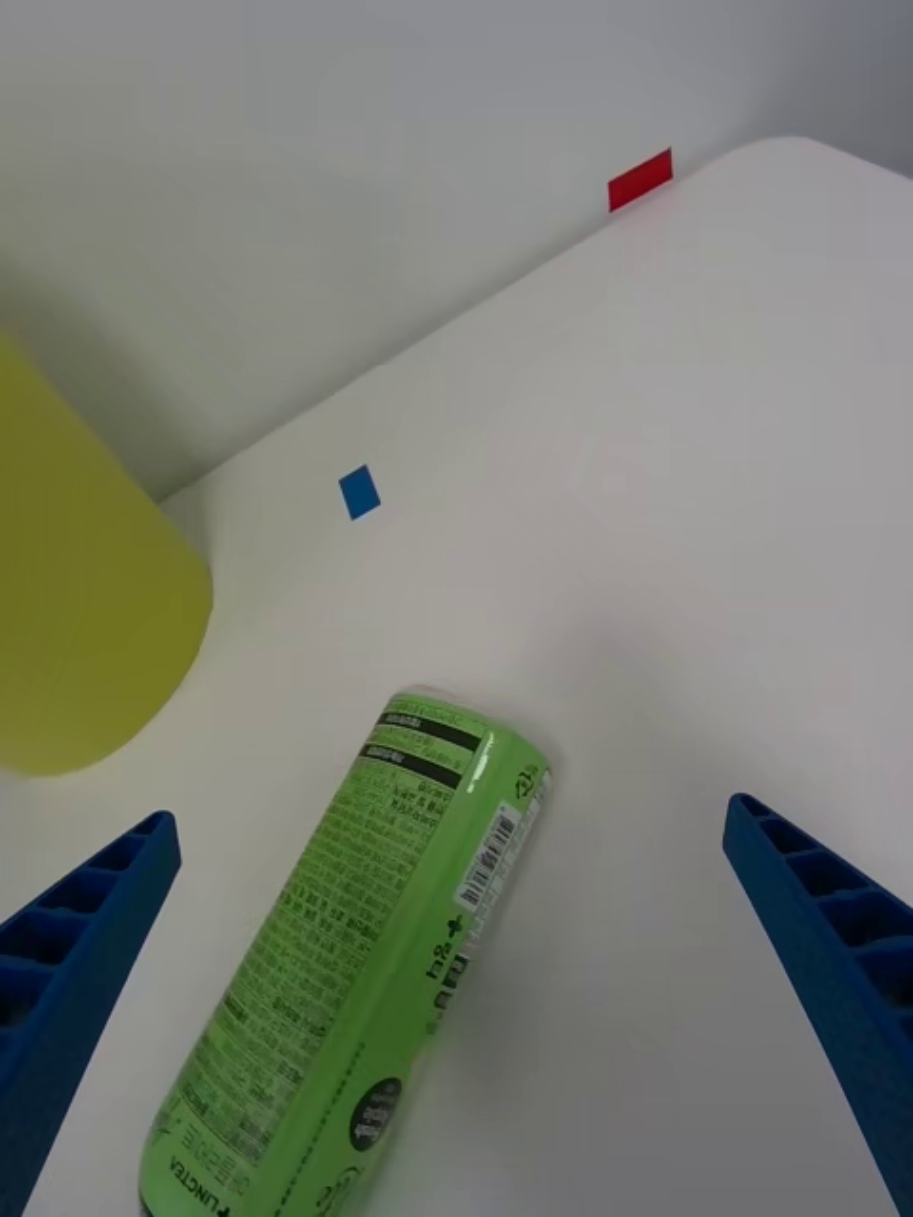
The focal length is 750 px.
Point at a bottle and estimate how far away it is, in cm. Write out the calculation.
Position in the image: (350, 968)
Edges: (255, 935), (437, 1026)
Apparent size = √((437 − 255)² + (1026 − 935)²) = 203 px
Real size ≈ 6.2 cm
Depth = focal length × real size ÷ apparent size = 750 × 6.2 ÷ 203 = 22.9 cm
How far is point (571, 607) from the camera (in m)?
0.323
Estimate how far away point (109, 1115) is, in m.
0.280
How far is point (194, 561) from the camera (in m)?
0.423
